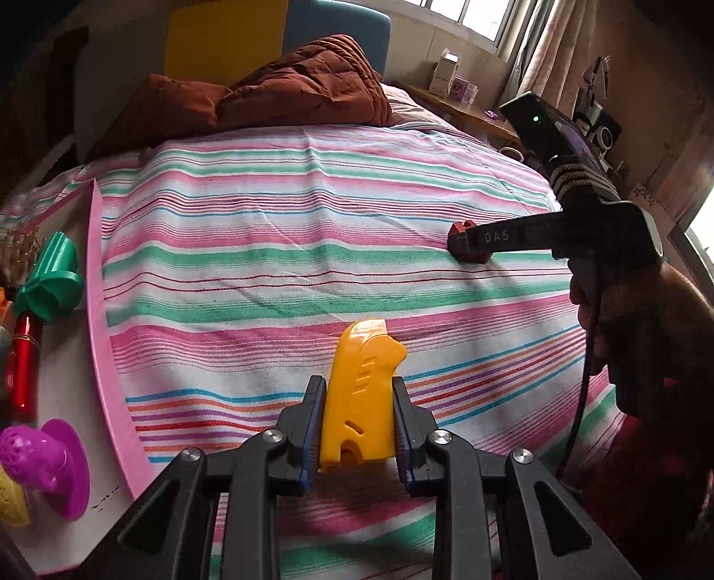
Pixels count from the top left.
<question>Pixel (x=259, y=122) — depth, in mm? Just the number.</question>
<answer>308</answer>
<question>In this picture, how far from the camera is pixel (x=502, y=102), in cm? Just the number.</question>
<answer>111.0</answer>
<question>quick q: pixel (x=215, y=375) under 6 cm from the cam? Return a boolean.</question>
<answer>False</answer>
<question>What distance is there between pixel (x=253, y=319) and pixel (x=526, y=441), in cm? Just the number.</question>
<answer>18.2</answer>
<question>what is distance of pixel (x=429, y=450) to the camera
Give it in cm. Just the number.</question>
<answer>7.1</answer>
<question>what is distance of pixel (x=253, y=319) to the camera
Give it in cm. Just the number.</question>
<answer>14.7</answer>
